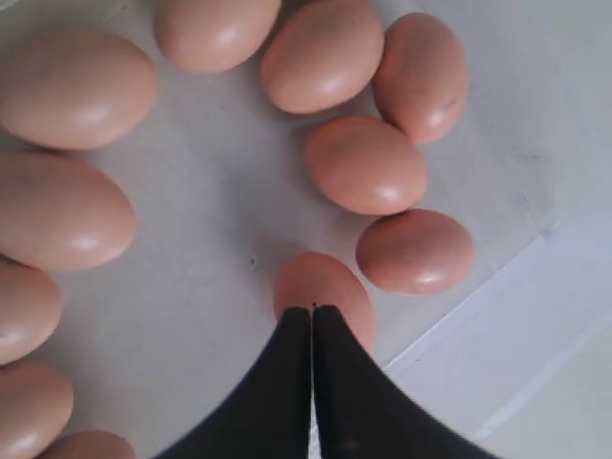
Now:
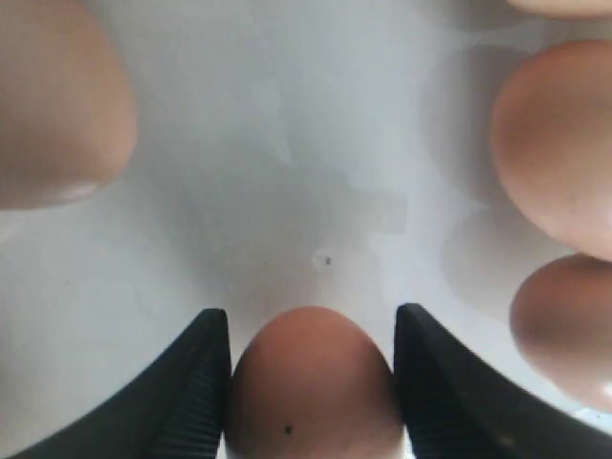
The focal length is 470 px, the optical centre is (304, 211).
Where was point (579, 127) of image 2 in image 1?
[337, 156]
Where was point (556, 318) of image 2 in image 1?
[372, 251]
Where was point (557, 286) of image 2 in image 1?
[370, 235]
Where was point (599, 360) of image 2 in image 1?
[394, 263]
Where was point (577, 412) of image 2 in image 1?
[439, 319]
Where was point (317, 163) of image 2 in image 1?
[231, 205]
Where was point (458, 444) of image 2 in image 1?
on the gripper
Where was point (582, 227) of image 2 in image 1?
[356, 199]
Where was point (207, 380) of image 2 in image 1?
on the gripper
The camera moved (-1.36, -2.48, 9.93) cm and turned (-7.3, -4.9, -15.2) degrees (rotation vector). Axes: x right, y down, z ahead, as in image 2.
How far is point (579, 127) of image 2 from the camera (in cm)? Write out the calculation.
Match in image 1: (337, 156)
Lens distortion: small
With the camera's turn undone = (337, 156) rotated by (7.3, 4.9, 15.2) degrees = (400, 110)
Disparity in x = 400 − 579 = -179 px
Pixels from centre = 400 − 304 = 96 px
Depth = (focal length × move right − pixels from centre × move ahead) ÷ disparity = (470 × (-1.36) − 96 × 9.93) ÷ (-179) = (-639.2 − 953.28) ÷ (-179) = -1592.48 ÷ (-179) = 8.9 cm
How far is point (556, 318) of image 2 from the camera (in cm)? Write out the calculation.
Match in image 1: (372, 251)
Lens distortion: small
With the camera's turn undone = (372, 251) rotated by (7.3, 4.9, 15.2) degrees = (408, 214)
Disparity in x = 408 − 556 = -148 px
Pixels from centre = 408 − 304 = 104 px
Depth = (focal length × move right − pixels from centre × move ahead) ÷ disparity = (470 × (-1.36) − 104 × 9.93) ÷ (-148) = (-639.2 − 1032.72) ÷ (-148) = -1671.92 ÷ (-148) = 11.3 cm
